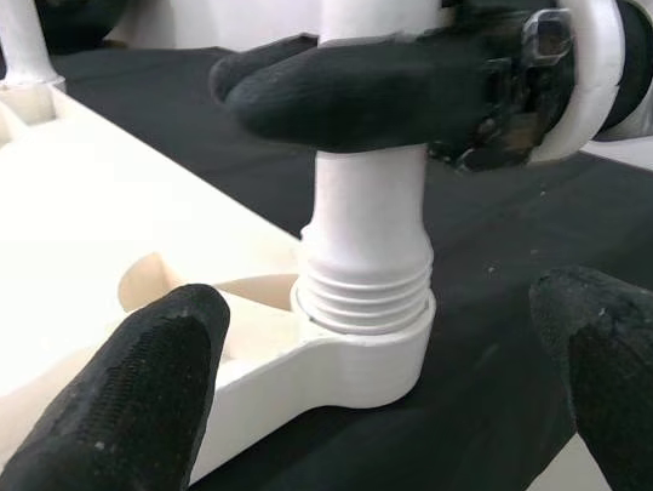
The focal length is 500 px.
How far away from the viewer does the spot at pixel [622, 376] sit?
0.070 m

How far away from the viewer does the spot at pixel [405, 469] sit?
0.216 m

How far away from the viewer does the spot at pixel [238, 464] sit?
0.204 m

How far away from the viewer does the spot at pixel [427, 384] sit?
0.238 m

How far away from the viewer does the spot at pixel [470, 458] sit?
0.245 m

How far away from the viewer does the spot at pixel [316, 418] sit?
0.223 m

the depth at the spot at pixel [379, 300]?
0.201 m

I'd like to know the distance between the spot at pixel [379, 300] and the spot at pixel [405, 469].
0.079 m

